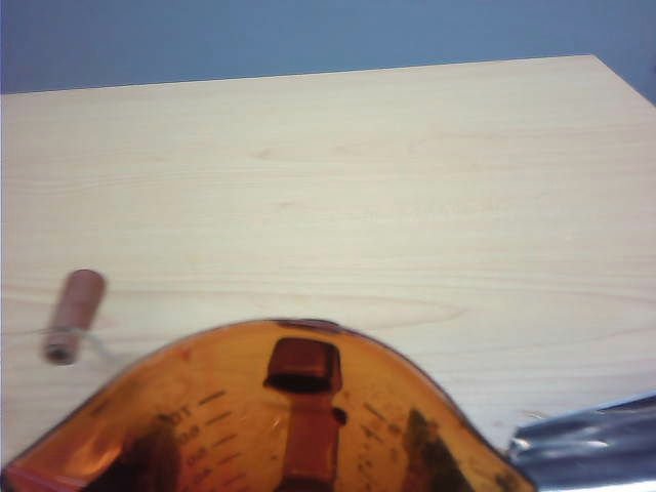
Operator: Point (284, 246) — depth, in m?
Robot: Its depth is about 0.30 m.
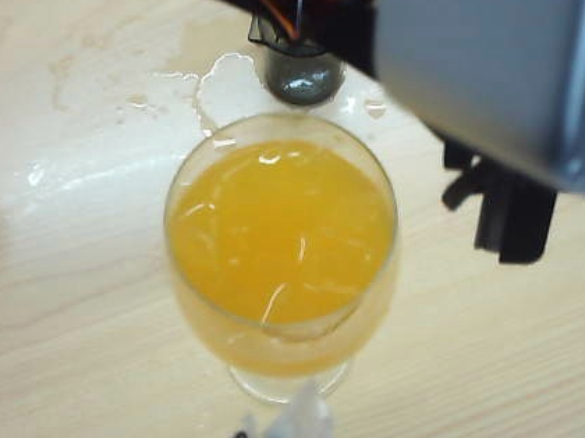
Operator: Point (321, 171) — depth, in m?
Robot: Its depth is about 0.19 m.
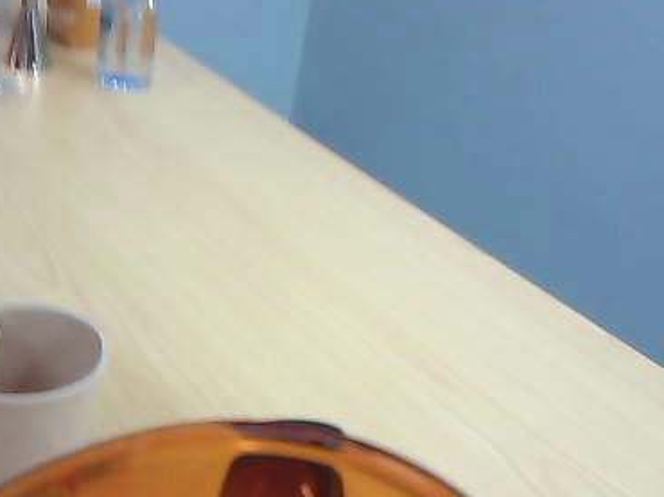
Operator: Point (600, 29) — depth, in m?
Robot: Its depth is about 1.80 m.
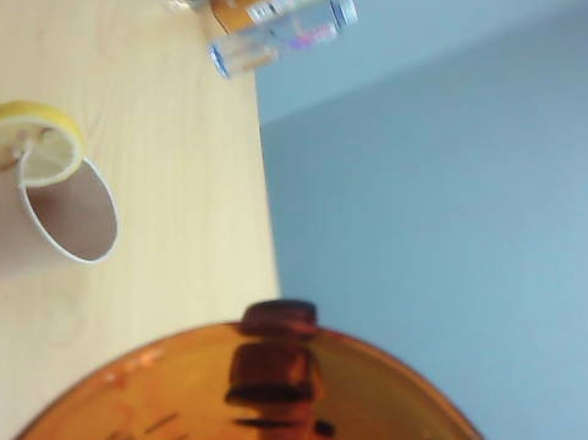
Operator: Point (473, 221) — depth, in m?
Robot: Its depth is about 2.00 m.
